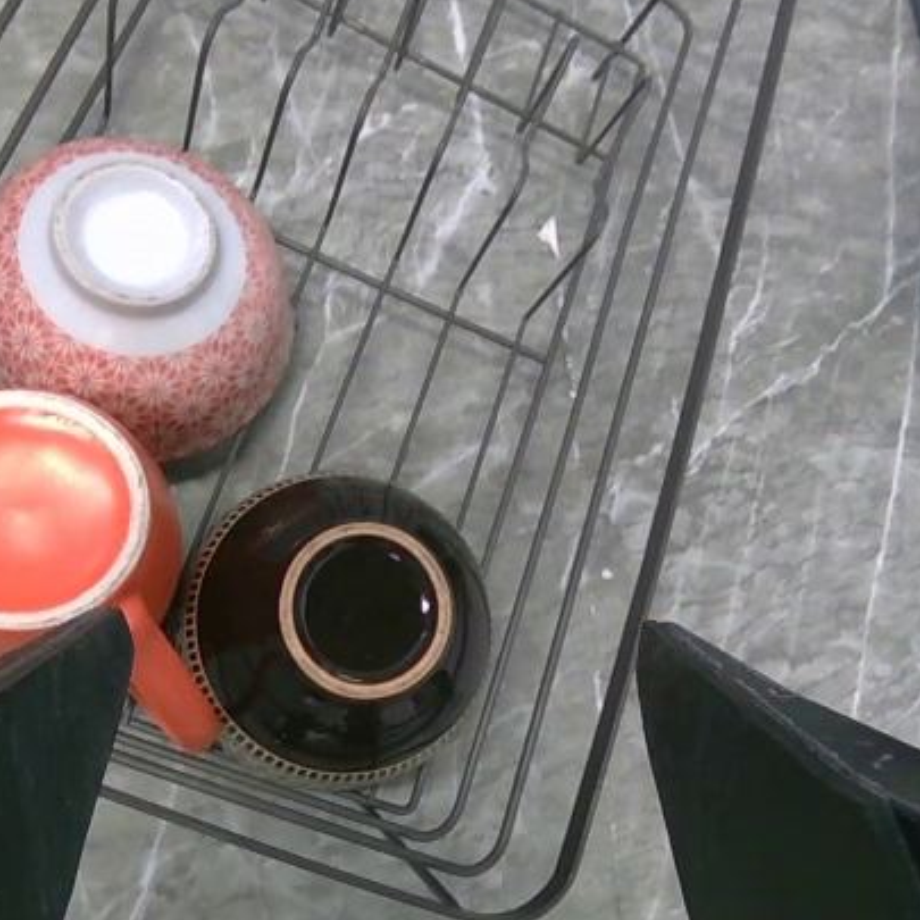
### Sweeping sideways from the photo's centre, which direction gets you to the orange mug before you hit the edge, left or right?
Left.

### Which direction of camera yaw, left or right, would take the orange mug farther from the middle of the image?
Right.

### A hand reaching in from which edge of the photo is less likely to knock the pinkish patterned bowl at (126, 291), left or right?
Right.

